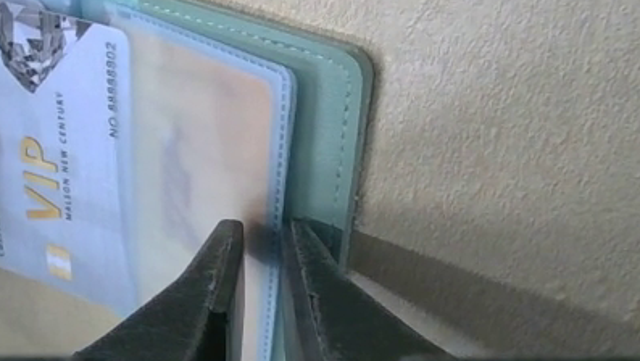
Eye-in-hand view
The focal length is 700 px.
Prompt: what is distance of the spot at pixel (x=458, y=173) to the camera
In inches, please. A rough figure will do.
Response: About 5 inches from the camera.

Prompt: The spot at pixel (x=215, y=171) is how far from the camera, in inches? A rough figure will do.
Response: Roughly 6 inches.

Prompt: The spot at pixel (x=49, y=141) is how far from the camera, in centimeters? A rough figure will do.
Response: Roughly 18 centimeters.

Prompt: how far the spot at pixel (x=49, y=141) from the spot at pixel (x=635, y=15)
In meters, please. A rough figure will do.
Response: roughly 0.14 meters

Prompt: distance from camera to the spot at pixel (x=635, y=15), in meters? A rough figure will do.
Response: Its depth is about 0.10 meters.

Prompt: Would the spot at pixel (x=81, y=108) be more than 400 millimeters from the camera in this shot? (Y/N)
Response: N

